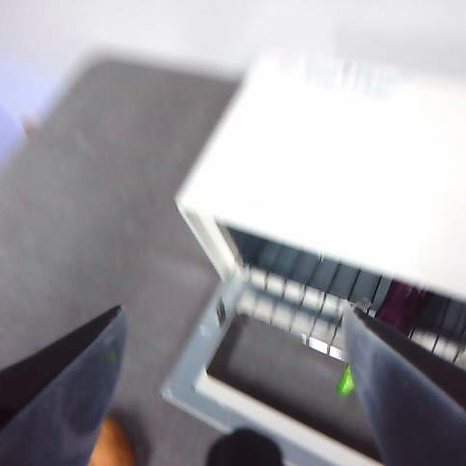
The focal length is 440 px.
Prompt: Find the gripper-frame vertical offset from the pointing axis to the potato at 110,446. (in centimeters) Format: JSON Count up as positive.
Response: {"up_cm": -31.4}

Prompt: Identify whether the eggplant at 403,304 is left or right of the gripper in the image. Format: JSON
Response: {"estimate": "right"}

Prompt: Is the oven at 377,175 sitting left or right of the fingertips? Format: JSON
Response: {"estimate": "right"}

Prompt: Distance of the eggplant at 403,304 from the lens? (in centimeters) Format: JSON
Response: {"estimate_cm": 41.0}

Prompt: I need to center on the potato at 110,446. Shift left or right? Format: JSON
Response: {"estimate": "left"}

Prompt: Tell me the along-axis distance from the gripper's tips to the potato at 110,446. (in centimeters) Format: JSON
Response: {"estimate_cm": 24.3}

